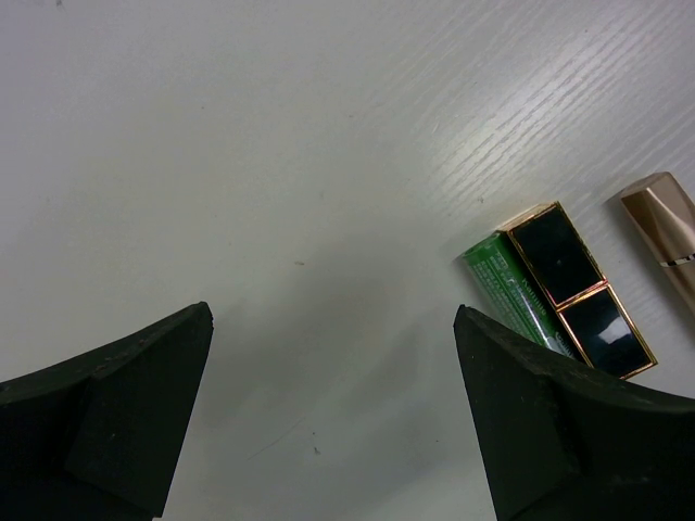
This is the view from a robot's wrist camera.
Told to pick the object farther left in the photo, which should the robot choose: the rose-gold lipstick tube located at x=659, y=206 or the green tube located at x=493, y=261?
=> The green tube.
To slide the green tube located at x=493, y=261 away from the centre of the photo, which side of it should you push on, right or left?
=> Left.
